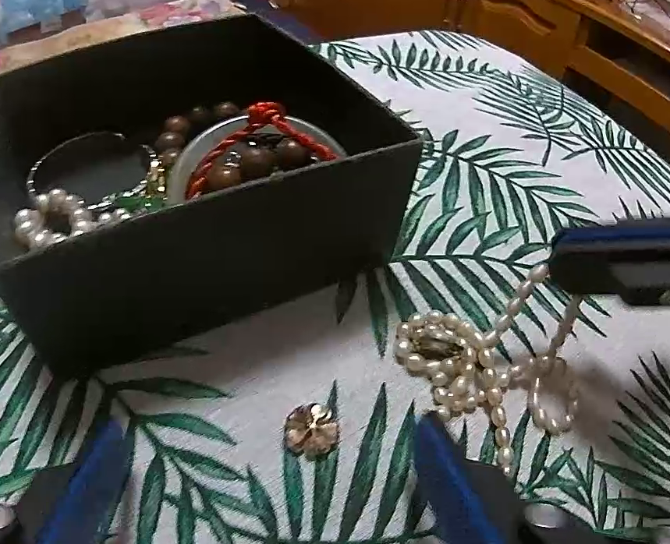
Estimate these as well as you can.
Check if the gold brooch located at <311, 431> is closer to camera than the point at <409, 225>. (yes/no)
Yes.
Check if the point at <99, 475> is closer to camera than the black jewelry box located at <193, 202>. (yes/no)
Yes.
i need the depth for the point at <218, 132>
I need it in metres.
0.176 m.
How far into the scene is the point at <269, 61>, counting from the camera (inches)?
8.2 in.
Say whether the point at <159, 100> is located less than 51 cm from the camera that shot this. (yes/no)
Yes.
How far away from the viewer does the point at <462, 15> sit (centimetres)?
124.0 cm.
